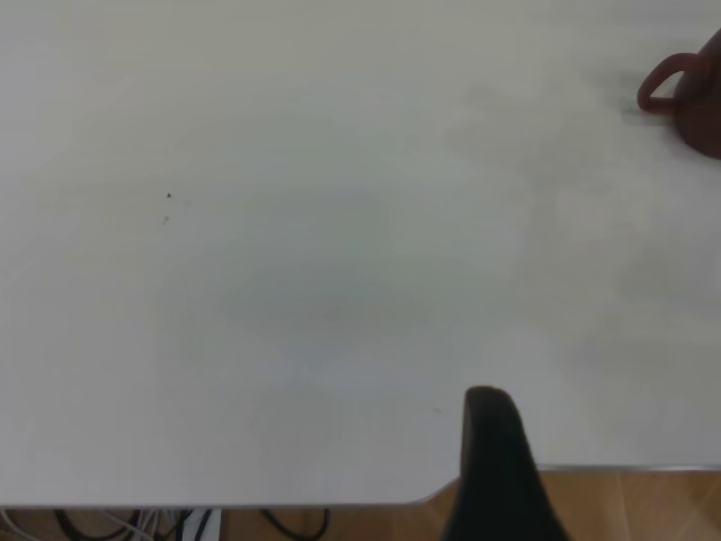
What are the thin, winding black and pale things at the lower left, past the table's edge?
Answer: Cables
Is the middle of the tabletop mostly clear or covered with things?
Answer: Mostly clear
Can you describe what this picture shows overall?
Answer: The view looks down on a pale, mostly bare tabletop with a few small dark specks on it. A dark reddish-brown object with a curved handle is partly visible at the upper right, and a black shape pokes in from the bottom. Below the table's edge there is a brown floor with some cables at the lower left.
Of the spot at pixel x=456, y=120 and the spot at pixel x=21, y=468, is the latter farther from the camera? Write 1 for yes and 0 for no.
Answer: 0
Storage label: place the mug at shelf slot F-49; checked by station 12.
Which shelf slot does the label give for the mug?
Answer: F-49
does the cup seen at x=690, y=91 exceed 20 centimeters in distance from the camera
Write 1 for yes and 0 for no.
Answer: 1
